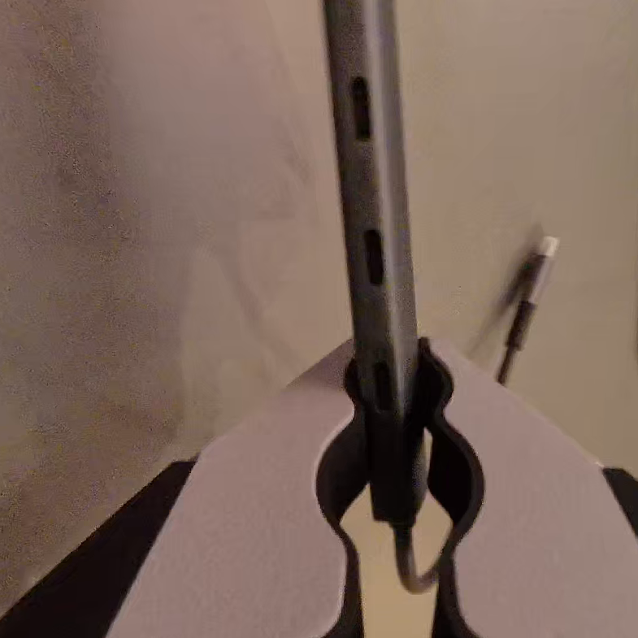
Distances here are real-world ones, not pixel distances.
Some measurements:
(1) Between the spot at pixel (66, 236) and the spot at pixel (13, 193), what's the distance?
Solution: 1.1 centimeters.
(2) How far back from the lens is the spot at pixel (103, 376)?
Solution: 14.1 centimeters.
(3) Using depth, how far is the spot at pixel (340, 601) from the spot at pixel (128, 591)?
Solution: 2.5 centimeters.
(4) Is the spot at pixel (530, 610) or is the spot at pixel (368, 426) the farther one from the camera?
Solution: The spot at pixel (368, 426).
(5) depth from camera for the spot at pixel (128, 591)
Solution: 7.5 centimeters.
